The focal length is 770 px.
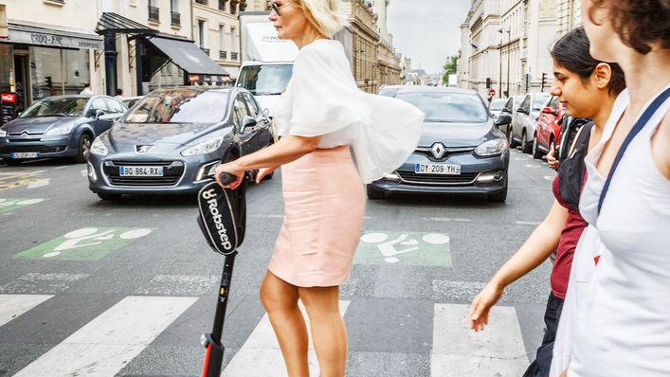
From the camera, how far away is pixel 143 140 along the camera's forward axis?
414 inches

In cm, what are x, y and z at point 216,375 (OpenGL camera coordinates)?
(-47, -74, -300)

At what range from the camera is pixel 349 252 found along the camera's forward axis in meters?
2.97

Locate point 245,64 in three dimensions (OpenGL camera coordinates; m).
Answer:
(-2.42, 3.35, -20.80)

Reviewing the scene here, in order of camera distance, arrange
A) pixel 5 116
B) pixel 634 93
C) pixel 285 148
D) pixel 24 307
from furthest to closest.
pixel 5 116 > pixel 24 307 > pixel 285 148 > pixel 634 93

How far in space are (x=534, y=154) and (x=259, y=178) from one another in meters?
17.0

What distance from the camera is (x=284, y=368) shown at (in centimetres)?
443

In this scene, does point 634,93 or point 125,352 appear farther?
point 125,352

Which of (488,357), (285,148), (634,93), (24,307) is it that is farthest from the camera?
(24,307)

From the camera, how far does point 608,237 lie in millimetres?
1349

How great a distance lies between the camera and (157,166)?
10177 millimetres

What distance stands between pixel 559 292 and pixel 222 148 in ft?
27.5

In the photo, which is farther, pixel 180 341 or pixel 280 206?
pixel 280 206

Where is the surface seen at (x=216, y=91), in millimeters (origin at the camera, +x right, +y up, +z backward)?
(-1894, 1550, -12229)

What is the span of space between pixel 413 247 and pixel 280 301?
190 inches

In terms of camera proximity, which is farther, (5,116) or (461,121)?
(5,116)

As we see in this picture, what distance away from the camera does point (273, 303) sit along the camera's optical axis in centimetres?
303

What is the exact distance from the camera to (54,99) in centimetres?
1800

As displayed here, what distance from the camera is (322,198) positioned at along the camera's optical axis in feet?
9.43

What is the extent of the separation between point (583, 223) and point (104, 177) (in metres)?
8.50

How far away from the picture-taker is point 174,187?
10.2 metres

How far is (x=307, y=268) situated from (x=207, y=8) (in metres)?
43.1

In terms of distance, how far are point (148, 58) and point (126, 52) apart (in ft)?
5.42
